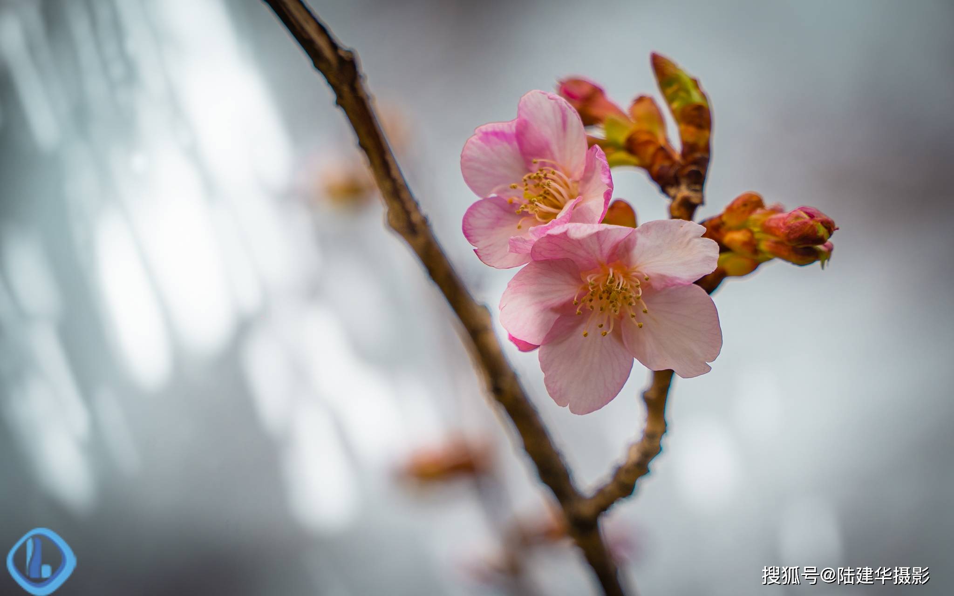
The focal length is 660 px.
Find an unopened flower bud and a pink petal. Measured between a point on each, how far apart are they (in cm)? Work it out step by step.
Unopened flower bud: pixel (800, 227), depth ≈ 9.5 cm
Pink petal: pixel (676, 331), depth ≈ 9.6 cm
Difference in the image plane ≈ 2.3 cm
Depth difference = 9.6 − 9.5 = 0.1 cm
Total distance = √(difference in the image plane² + depth difference²) = √(2.3² + 0.1²) = 2.3 cm
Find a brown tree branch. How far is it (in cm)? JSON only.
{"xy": [650, 431], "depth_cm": 11.0}
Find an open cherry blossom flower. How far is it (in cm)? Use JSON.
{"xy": [614, 307], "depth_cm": 10.1}
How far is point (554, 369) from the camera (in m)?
0.099
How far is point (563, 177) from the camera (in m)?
0.105
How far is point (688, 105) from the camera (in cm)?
11.2
